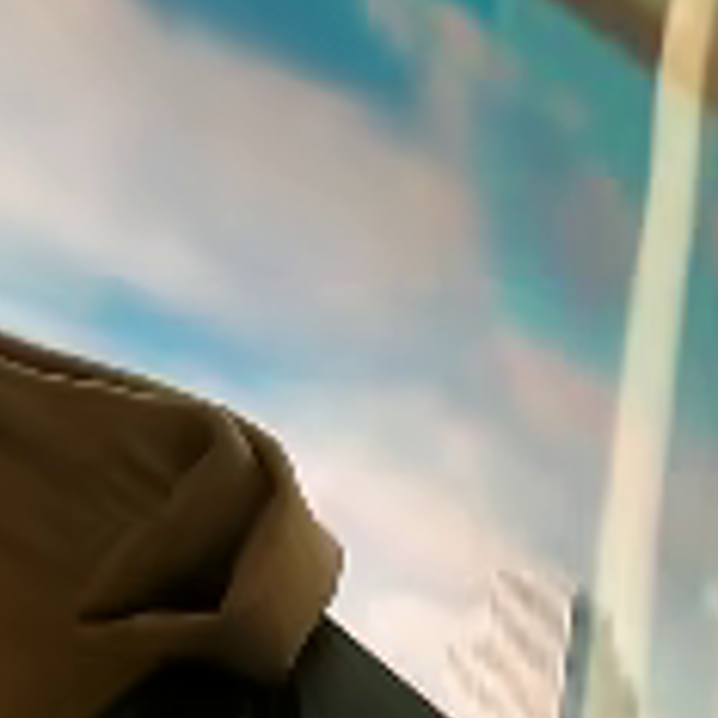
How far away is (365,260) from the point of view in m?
0.544

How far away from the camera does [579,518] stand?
569mm

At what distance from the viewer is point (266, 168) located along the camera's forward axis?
53.2cm

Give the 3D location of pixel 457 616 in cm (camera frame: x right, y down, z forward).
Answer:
(3.4, 8.9, 51.3)

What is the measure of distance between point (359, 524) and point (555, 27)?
0.860 feet

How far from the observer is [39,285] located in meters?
0.457

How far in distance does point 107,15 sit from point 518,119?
0.189 m

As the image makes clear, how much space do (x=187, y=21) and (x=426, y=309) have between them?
13.7 centimetres

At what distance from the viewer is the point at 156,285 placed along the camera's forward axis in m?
0.484

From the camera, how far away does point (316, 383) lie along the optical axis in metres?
0.511

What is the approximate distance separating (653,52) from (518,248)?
15.1 centimetres

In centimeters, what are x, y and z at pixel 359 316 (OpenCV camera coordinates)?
(0.0, -1.5, 53.3)

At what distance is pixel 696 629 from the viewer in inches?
23.24

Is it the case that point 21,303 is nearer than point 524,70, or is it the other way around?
point 21,303

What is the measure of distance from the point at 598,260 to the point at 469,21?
11.3 centimetres

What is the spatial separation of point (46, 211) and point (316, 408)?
11.4 centimetres

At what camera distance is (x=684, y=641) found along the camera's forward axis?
584 mm

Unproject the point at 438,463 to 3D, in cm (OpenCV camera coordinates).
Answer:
(2.8, 3.7, 53.1)

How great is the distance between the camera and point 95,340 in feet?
1.522
